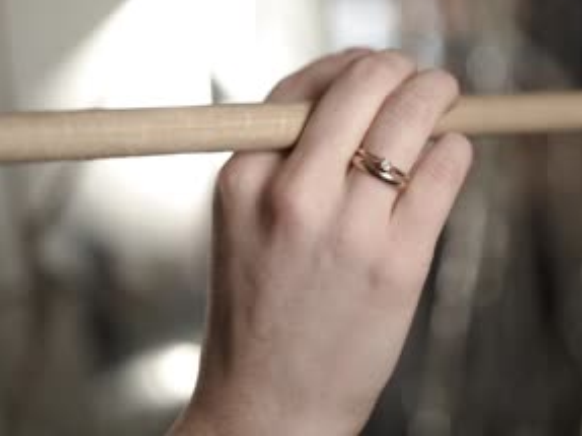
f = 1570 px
[request] Could you tell me how long the gold ring seen at column 380, row 169 is in the real world? Use a full sentence.
[reply] The estimate for the length of the gold ring seen at column 380, row 169 is 0.7 inches.
[request] Estimate the distance from the camera to the gold ring seen at column 380, row 169. Use a full sentence.
[reply] The camera sees the gold ring seen at column 380, row 169 at a depth of 19.6 inches.
